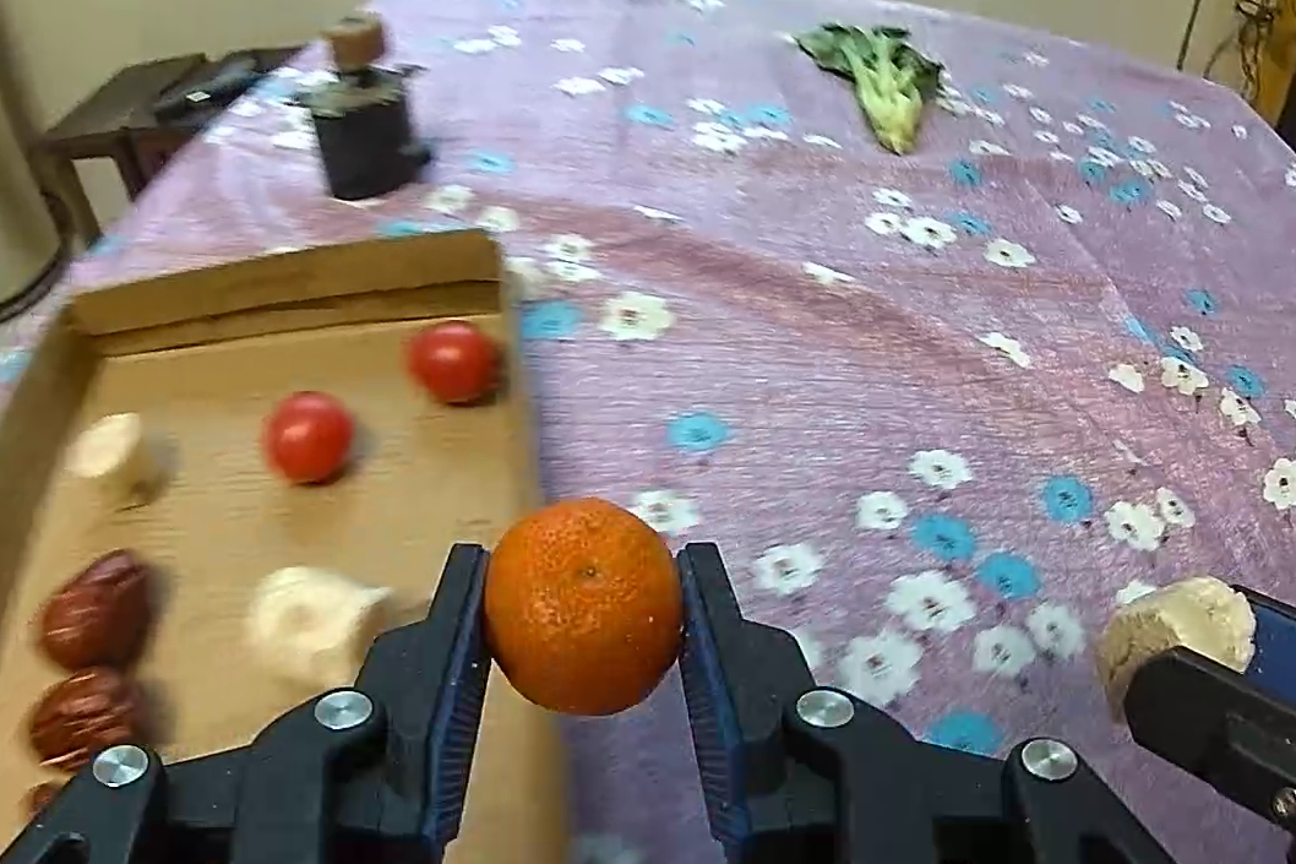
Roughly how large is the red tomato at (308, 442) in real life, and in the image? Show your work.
True span ~ 3.1 cm
Endpoints: (308, 392), (308, 483)
Span in the image = 483 - 392 = 91 px
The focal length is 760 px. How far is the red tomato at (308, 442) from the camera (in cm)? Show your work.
Depth = focal length * true span / span in the image = 760 * 3.1 / 91 = 25.9 cm
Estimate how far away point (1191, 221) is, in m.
0.37
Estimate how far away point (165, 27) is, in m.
1.38
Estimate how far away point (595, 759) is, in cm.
18.5
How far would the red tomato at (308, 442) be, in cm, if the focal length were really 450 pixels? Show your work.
Depth = focal length * true span / span in the image = 450 * 3.1 / 91 = 15.3 cm
